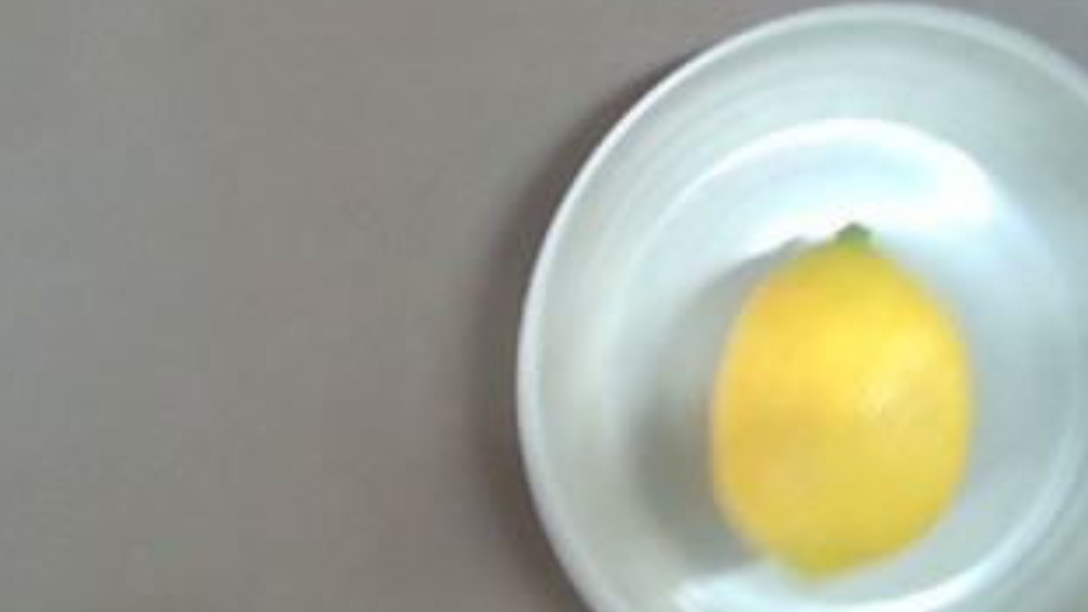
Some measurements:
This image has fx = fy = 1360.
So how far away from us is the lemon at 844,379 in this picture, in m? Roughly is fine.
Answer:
0.33
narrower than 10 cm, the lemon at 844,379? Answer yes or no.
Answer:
Yes.
